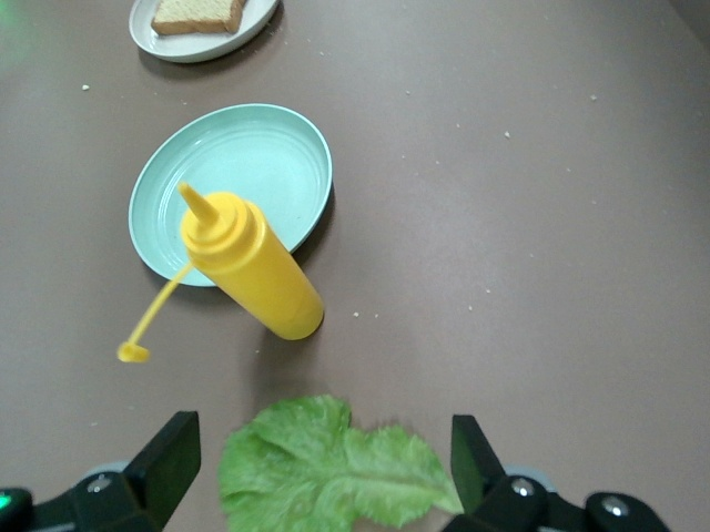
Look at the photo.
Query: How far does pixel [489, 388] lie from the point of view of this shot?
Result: 308mm or so.
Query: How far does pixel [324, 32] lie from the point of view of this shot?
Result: 500mm or so.
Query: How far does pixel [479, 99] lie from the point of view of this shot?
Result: 418mm or so.
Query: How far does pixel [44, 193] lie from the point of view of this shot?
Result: 473mm or so.
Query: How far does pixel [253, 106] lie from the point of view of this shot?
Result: 432mm or so.
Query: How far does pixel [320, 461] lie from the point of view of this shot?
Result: 296mm or so.
